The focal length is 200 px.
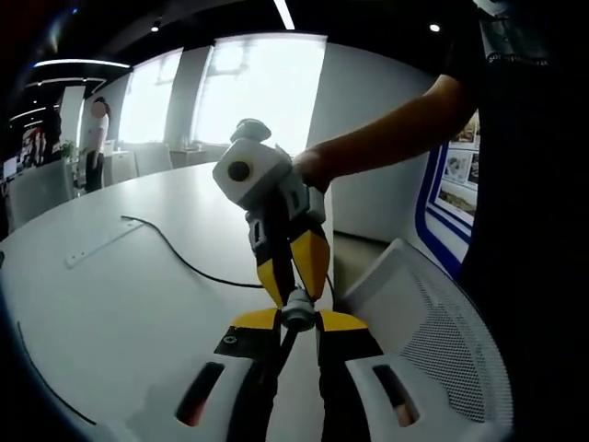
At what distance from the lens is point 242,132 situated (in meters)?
0.194

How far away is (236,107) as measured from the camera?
2.291 metres

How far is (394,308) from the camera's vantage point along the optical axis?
27.8 centimetres

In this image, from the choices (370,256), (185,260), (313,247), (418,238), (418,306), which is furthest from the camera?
(370,256)

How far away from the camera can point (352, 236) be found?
8.491 feet

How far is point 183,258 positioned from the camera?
15.11 inches

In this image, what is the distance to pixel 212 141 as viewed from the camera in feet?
8.313

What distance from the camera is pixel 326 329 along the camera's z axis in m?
0.085

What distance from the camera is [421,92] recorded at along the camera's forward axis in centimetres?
165.7

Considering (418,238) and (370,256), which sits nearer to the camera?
(418,238)

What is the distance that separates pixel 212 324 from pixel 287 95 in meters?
2.583

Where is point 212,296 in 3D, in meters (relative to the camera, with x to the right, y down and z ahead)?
(-0.154, 0.132, 0.310)

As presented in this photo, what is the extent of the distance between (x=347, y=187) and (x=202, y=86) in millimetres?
2725

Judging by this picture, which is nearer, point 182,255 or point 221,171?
point 221,171

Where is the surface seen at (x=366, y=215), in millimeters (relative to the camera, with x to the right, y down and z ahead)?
(881, -88, 2389)

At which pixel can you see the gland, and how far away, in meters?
(297, 308), 0.106 meters

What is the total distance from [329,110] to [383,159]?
7.108ft

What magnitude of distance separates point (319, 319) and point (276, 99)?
2659mm
